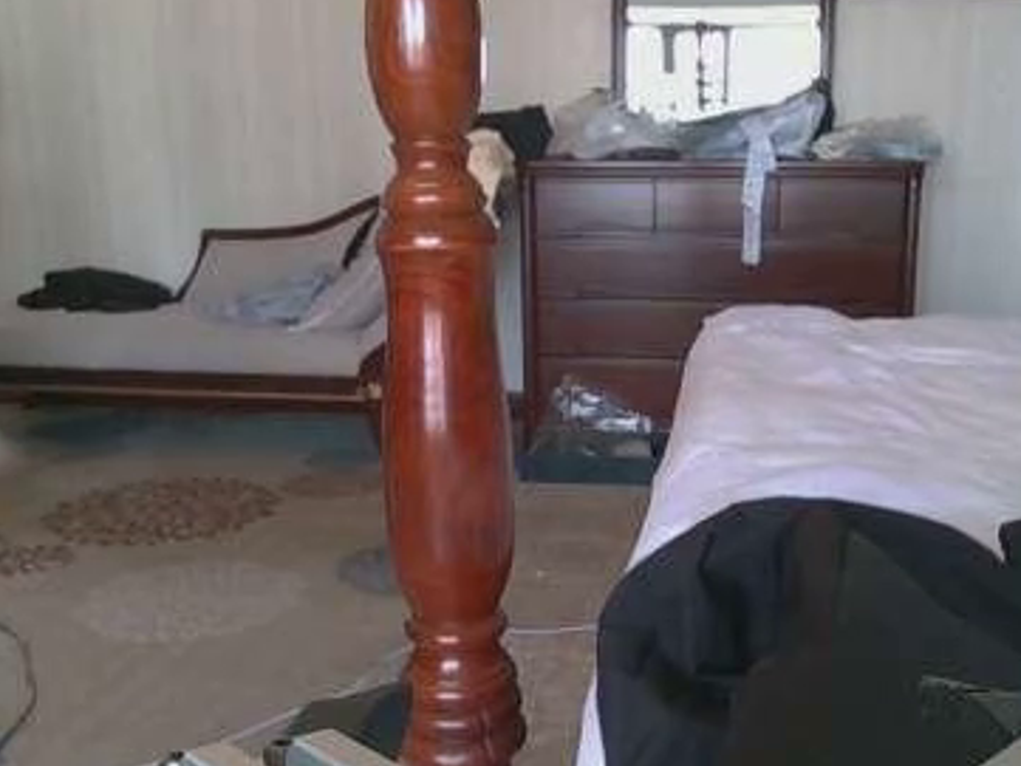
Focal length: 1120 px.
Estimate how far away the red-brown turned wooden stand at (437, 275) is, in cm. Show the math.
Actual size ~ 7.2 cm
Opposite edges: (388, 278), (490, 272)
Apparent size = sqrt((490 - 388)**2 + (278 - 272)**2) = 102 px
Depth = focal length * actual size / apparent size = 1120 * 7.2 / 102 = 79.1 cm
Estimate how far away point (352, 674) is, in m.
1.995
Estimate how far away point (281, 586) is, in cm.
239.9
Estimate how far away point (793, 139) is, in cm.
326.1
